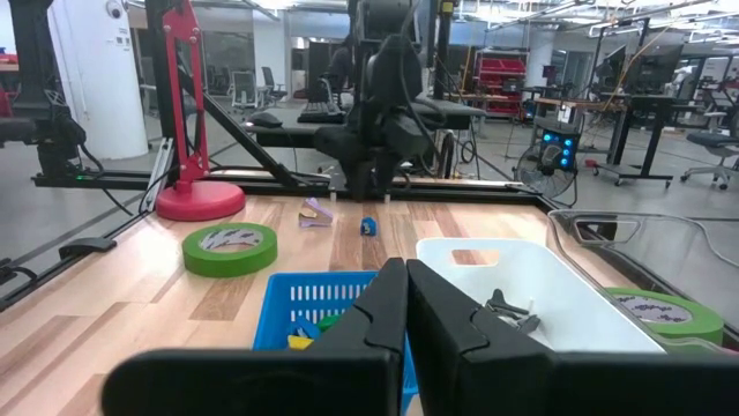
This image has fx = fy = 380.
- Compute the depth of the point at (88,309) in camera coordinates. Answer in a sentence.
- The point at (88,309) lies at roughly 38.3 cm from the camera.
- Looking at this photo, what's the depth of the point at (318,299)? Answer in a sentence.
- The point at (318,299) appears at a camera distance of 36.5 cm.
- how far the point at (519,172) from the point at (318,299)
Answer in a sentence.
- Measured point to point, the point at (519,172) and the point at (318,299) are 341.5 cm apart.
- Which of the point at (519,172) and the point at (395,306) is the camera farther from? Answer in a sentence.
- From the camera's viewpoint, the farther of the point at (519,172) and the point at (395,306) is the point at (519,172).
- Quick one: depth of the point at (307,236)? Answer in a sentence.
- From the viewpoint of this photo, the point at (307,236) is 57.8 cm away.
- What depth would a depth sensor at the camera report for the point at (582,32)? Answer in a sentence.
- The distance from the camera to the point at (582,32) is 387.6 cm.
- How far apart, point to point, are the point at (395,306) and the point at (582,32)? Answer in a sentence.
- Measured in 3D, the distance from the point at (395,306) to the point at (582,32) is 476.8 cm.
